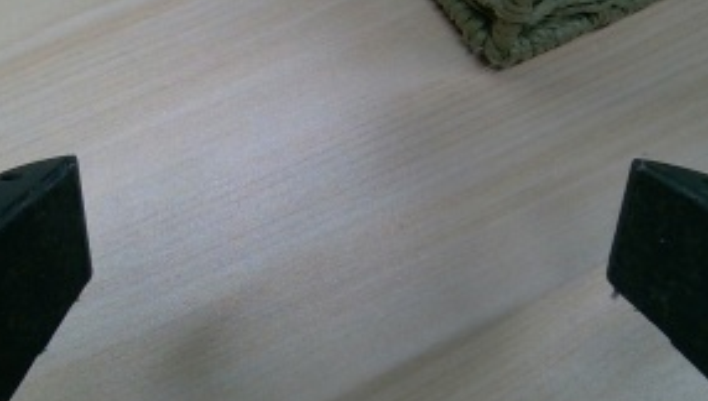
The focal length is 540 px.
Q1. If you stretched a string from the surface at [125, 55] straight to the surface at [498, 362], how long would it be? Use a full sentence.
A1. The distance of the surface at [125, 55] from the surface at [498, 362] is about 4.8 inches.

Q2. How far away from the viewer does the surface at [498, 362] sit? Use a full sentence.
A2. Along the camera's viewing axis, the surface at [498, 362] is 4.6 inches out.

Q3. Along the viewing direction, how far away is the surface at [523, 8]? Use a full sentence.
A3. In this image, the depth of the surface at [523, 8] is roughly 4.9 inches.

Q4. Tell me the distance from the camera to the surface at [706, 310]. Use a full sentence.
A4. The range from the camera to the surface at [706, 310] is 3.1 inches.

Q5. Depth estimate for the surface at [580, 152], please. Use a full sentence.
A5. The distance between the lens and the surface at [580, 152] is 5.4 inches.

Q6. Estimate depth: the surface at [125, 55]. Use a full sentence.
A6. Along the camera's viewing axis, the surface at [125, 55] is 5.6 inches out.

